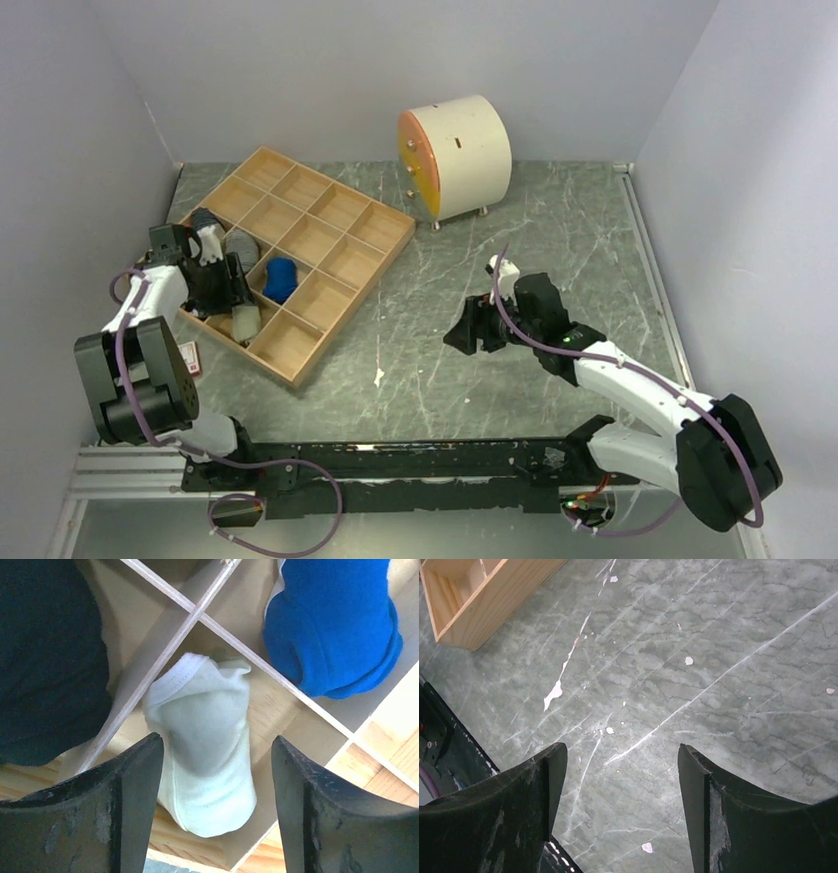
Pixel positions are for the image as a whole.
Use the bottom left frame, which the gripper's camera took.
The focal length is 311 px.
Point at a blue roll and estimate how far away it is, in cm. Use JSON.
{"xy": [336, 615], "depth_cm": 13.3}
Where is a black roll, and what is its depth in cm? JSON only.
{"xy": [5, 651], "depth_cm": 9.8}
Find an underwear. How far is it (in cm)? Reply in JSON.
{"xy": [202, 737], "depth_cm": 14.5}
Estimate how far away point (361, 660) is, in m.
0.138
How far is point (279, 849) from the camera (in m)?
0.244
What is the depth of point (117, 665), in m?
0.159
